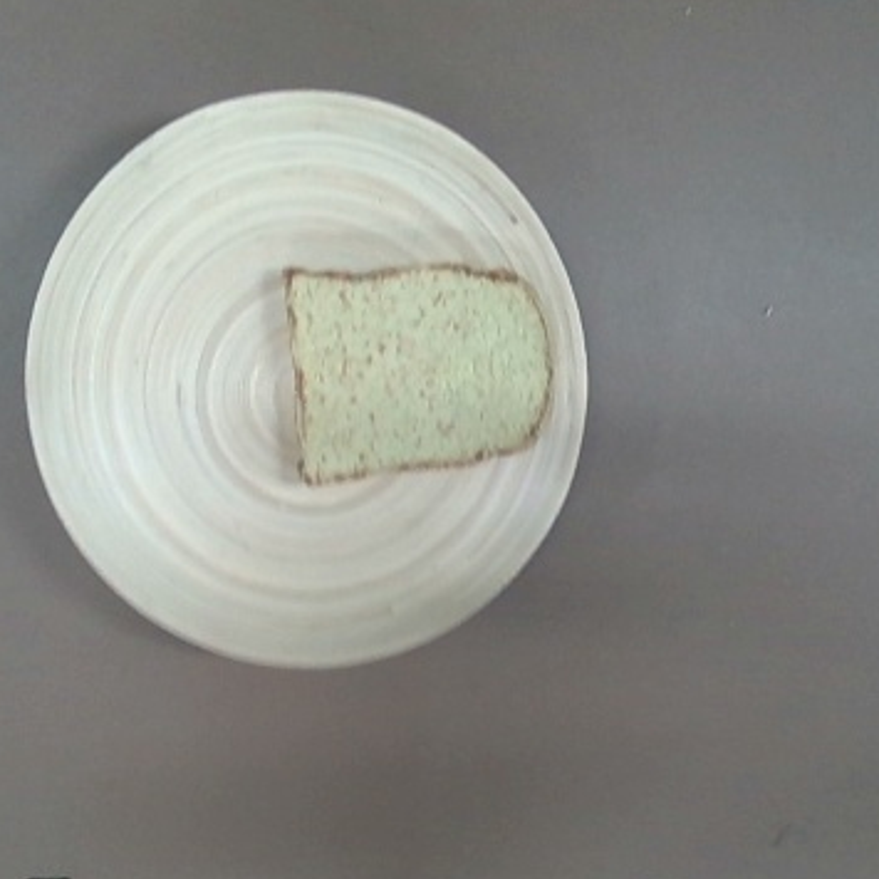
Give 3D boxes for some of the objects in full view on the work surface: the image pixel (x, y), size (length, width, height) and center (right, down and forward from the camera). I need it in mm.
1. round white plate: [159, 389], [297, 292, 41], [-67, -23, 539] mm

